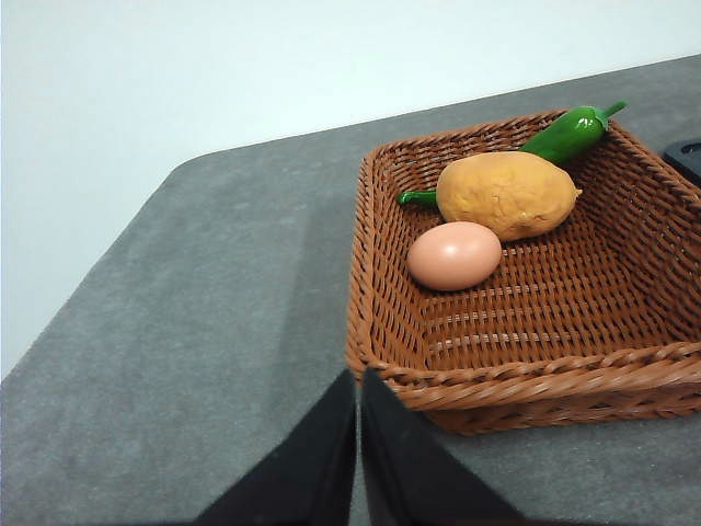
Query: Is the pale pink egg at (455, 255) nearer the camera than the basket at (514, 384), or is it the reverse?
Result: basket
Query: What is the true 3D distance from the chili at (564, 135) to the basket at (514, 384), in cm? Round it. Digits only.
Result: 24
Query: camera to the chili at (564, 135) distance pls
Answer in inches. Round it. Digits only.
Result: 14
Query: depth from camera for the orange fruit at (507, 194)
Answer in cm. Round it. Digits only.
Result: 32
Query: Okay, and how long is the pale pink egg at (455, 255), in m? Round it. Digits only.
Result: 0.06
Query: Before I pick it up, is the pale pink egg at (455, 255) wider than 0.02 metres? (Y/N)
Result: Y
